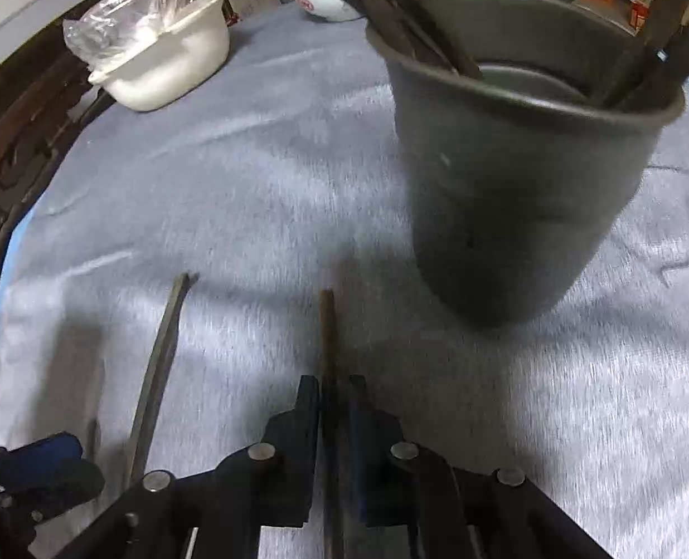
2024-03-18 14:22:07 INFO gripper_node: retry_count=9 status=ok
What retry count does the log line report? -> The log line reports a retry count of 9.
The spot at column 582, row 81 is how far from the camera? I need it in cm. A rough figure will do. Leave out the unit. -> 8
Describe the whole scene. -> A table is covered with a wrinkled grey cloth, with a large dark grey container holding dark utensils at the upper right and a white tub with clear plastic at the upper left. Two thin sticks lie on the cloth, and the dark jaws of a gripper reach in from the bottom around one of them.
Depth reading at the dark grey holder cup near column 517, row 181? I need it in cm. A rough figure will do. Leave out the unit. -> 6
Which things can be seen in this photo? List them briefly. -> Gripper, thin sticks, grey container, white tub, clear plastic, grey cloth.
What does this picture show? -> A black two-fingered gripper is positioned around a thin stick on a table covered with grey cloth.
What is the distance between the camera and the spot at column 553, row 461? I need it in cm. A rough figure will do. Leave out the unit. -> 10
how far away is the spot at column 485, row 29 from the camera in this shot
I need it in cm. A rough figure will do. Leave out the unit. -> 8
